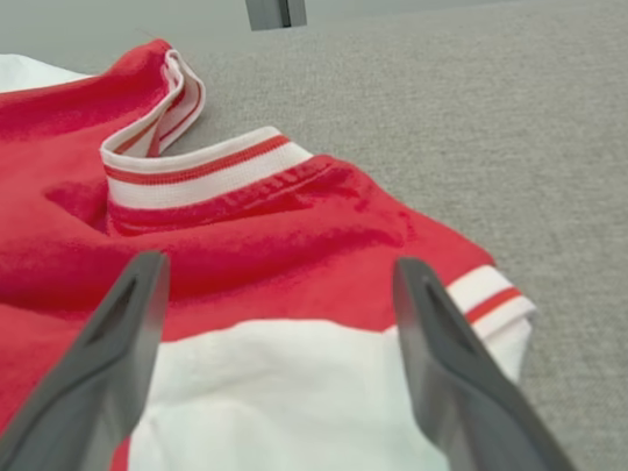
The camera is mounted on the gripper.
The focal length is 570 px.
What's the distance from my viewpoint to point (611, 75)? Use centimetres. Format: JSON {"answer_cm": 23.8}
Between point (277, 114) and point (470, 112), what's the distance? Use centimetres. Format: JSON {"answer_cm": 7.9}
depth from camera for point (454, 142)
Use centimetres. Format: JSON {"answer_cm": 21.2}
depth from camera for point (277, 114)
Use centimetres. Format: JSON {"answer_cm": 24.3}
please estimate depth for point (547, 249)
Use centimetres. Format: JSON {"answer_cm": 16.7}
